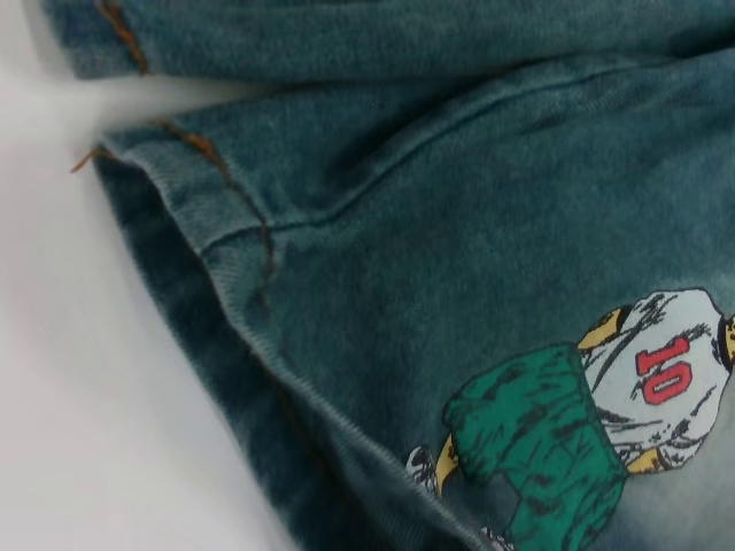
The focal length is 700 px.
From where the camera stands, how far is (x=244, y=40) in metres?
0.148

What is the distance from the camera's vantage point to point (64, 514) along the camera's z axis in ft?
0.445

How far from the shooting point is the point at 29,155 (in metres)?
0.141

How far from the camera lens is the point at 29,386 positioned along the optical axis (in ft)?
0.444

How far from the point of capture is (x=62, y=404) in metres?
0.138

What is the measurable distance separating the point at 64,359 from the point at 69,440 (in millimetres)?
16

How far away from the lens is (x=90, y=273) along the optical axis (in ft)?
0.472

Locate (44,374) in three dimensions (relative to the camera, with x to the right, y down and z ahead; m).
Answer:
(-0.061, 0.019, 0.137)

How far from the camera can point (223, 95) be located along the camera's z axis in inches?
6.16

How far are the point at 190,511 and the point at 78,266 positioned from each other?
0.056m

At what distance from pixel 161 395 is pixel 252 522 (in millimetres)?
35

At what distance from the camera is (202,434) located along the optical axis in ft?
0.497

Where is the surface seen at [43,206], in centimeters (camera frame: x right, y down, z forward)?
(-6.3, -1.5, 14.1)

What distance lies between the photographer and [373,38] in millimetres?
159

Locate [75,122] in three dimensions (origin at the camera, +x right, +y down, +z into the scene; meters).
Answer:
(-0.058, -0.032, 0.145)

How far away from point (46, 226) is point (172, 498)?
0.061 m

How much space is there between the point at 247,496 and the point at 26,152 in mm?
85
